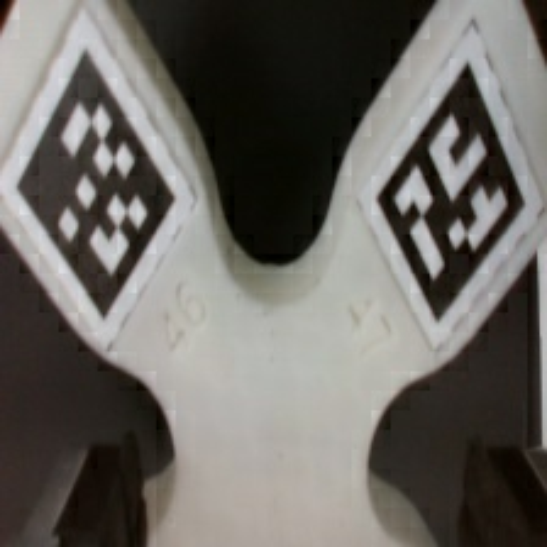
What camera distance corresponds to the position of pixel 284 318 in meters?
0.08

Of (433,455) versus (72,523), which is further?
(433,455)

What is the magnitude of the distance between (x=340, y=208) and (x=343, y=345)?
0.02 meters

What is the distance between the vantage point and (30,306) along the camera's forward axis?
0.363 ft

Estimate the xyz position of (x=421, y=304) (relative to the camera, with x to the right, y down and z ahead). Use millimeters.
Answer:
(30, 4, 80)

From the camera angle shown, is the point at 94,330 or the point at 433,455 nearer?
the point at 94,330

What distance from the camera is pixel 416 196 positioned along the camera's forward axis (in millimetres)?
76

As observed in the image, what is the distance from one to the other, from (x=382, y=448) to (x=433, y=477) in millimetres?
20

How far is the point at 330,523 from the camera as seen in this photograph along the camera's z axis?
0.09 metres

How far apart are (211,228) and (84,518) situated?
0.04 metres

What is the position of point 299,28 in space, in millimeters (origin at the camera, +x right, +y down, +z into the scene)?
(6, -35, 99)

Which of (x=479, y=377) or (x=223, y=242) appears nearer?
(x=223, y=242)

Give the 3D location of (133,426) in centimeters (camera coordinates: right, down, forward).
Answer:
(-4.5, 2.8, 12.0)

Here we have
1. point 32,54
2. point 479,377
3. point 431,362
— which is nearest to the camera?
point 32,54

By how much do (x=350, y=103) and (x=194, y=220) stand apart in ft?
0.17

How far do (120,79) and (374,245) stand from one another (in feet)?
0.16

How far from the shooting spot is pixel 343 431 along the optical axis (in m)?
0.08

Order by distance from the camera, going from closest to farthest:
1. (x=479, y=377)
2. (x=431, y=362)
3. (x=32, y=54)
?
1. (x=32, y=54)
2. (x=431, y=362)
3. (x=479, y=377)

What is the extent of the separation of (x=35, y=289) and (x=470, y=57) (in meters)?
0.11

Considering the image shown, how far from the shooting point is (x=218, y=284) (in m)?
0.07

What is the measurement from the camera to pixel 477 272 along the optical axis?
8.0cm

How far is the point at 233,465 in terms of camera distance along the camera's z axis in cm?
8.2

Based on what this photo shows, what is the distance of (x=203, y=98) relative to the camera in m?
0.10
